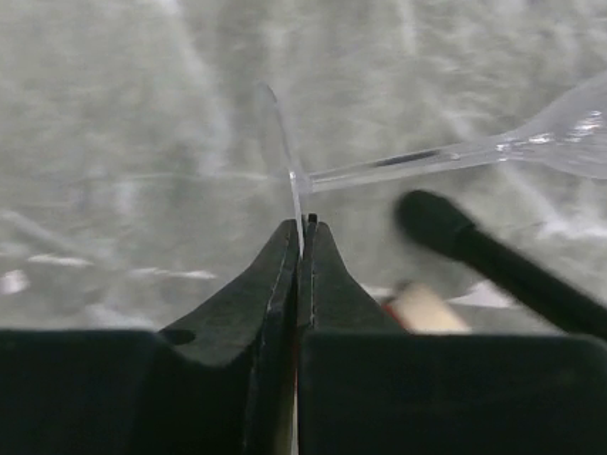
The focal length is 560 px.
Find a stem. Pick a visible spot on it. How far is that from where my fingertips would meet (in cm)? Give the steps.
Where the fingertips would meet: pixel (303, 235), depth ~ 14.9 cm
Stem: pixel (493, 148), depth ~ 20.2 cm
Ahead = object depth - fingertip depth = 20.2 - 14.9 = 5.3 cm
Right of the fingertips ~ 6.7 cm
Down from the fingertips ~ -2.5 cm
Straight-line distance = sqrt(ahead**2 + right**2 + down**2) = sqrt(5.3**2 + 6.7**2 + (-2.5)**2) = 8.9 cm
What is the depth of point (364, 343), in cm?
3.3
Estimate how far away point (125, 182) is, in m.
0.17
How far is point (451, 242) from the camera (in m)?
0.18
